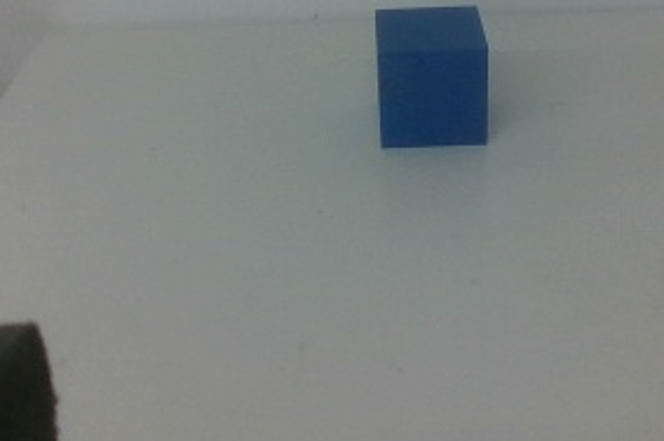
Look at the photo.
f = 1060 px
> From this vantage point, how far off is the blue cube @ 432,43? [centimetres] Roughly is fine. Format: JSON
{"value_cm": 49}
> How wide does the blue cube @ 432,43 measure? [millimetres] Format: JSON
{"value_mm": 49}
